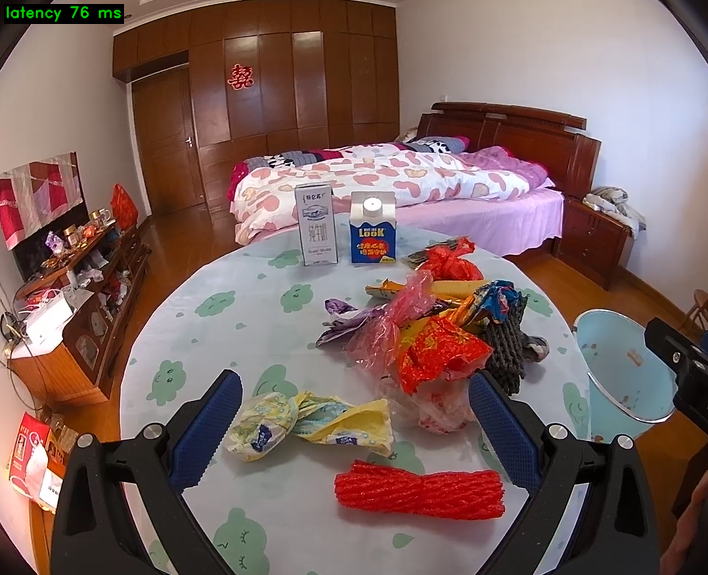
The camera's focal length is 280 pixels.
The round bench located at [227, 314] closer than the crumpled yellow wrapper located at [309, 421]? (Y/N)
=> N
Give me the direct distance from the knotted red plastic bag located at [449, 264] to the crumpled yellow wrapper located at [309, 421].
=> 27.5 centimetres
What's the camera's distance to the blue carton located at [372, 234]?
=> 43.5 centimetres
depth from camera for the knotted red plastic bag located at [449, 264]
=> 37.1 centimetres
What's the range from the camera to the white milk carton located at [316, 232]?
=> 43.1 centimetres
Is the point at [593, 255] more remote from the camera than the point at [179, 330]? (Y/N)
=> Y
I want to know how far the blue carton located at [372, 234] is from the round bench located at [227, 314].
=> 24.6 centimetres
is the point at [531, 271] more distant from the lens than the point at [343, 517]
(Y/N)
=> Y
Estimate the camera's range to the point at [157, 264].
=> 191.8 centimetres
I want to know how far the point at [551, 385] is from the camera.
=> 21.8 centimetres
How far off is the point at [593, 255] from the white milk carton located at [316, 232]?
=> 191.3 centimetres
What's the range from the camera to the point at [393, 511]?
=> 13.5 centimetres
